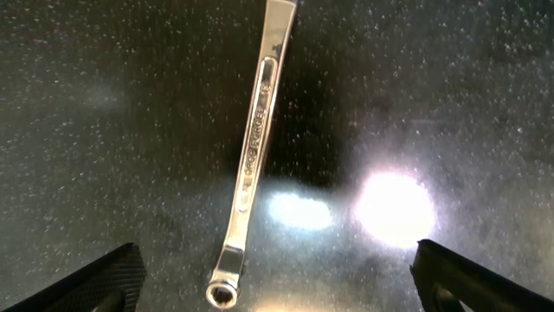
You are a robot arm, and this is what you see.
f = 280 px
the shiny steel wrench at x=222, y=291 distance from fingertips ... 9.0 cm.
